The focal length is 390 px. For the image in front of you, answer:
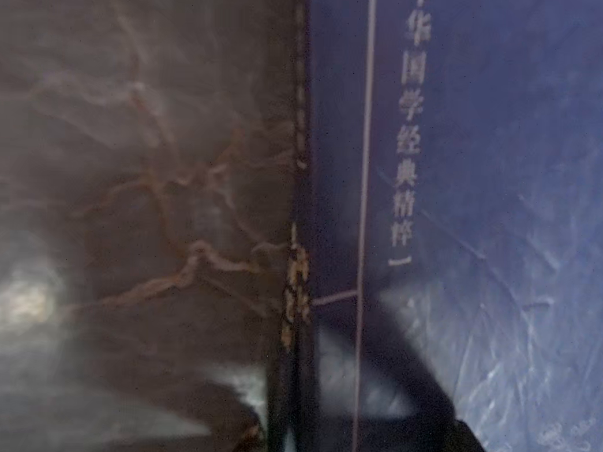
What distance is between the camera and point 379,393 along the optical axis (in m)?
0.084

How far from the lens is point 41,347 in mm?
79

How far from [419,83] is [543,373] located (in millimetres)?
72

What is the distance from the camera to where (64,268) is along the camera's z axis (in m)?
0.075

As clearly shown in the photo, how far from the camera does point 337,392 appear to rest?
8.3 cm

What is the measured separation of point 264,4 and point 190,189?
34 millimetres

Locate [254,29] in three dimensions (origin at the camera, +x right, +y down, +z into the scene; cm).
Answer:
(-0.8, -3.2, 7.0)

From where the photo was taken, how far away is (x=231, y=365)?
0.297 feet

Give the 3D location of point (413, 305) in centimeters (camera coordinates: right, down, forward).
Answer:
(2.3, 1.5, 7.8)

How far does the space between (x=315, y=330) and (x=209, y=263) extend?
2.5 centimetres

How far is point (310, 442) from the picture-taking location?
0.284 feet

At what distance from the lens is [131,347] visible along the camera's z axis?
83 millimetres

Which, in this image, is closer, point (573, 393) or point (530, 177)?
point (530, 177)

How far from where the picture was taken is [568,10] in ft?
0.185

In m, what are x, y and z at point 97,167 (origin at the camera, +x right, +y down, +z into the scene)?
(-0.034, -0.009, 0.071)

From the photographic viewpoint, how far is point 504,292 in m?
0.078

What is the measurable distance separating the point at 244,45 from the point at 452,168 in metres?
0.042

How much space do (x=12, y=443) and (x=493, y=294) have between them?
98 millimetres

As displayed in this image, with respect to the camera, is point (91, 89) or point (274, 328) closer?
point (91, 89)

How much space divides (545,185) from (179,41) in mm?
70

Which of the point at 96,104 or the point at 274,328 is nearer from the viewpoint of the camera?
the point at 96,104
